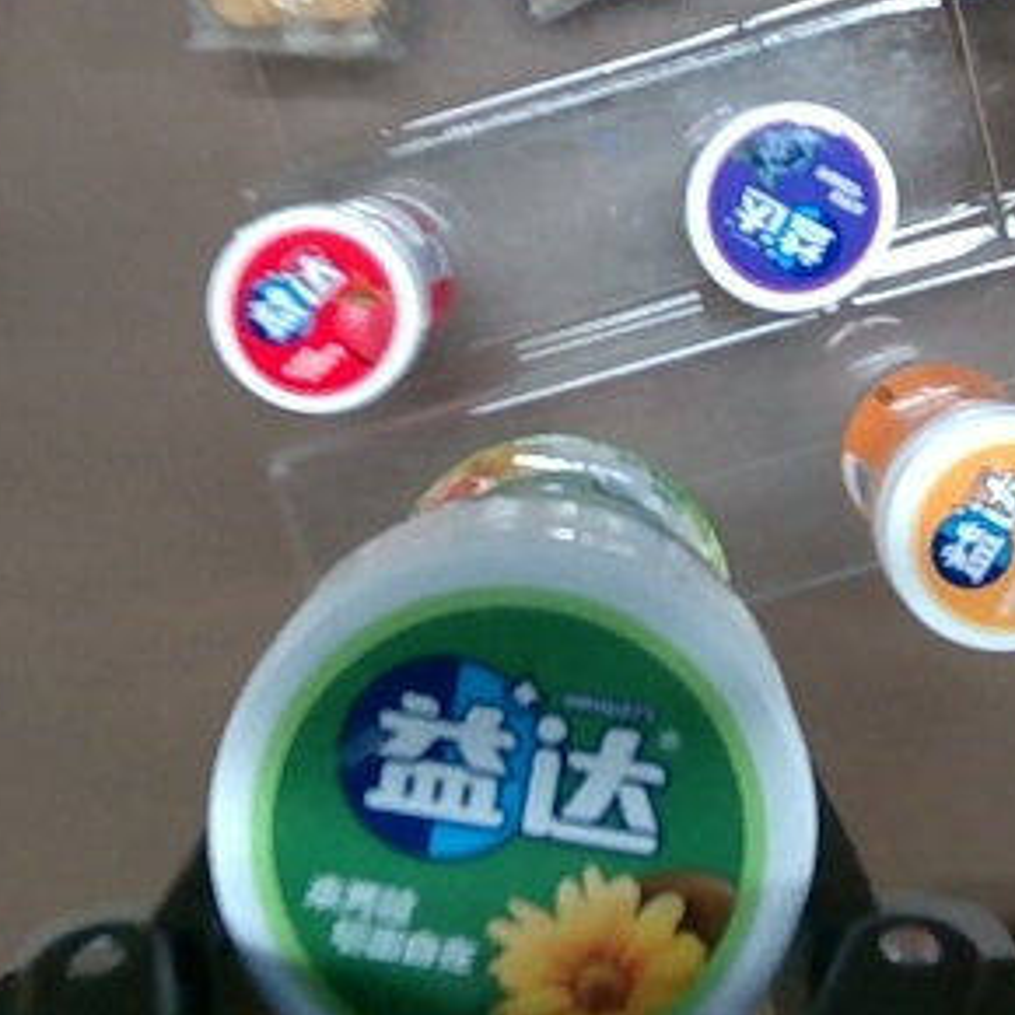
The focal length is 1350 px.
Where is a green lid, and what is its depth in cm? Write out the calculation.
Pixel: (512, 852)
Edge pixels: (268, 1003), (762, 635)
Apparent size = √((762 - 268)² + (1003 - 635)²) = 616 px
Physical size ≈ 5.4 cm
Depth = focal length · physical size / apparent size = 1350 · 5.4 / 616 = 11.8 cm
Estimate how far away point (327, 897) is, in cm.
11.7
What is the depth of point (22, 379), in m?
0.531
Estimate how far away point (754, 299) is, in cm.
35.5
